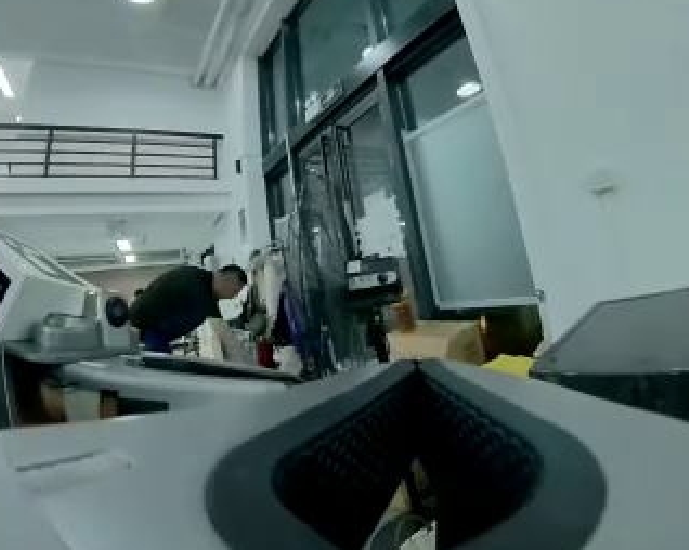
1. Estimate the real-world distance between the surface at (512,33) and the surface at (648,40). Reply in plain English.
approx 0.59 meters
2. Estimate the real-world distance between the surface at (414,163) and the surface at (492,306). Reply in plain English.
approx 1.10 meters
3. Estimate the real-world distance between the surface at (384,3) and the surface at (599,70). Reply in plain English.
approx 2.19 meters
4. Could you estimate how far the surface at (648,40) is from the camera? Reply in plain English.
Roughly 0.62 meters.
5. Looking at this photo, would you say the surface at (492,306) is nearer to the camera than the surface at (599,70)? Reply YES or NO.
NO.
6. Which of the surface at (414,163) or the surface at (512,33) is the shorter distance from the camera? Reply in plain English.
The surface at (512,33) is the nearer one.
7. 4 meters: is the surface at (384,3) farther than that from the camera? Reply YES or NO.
NO.
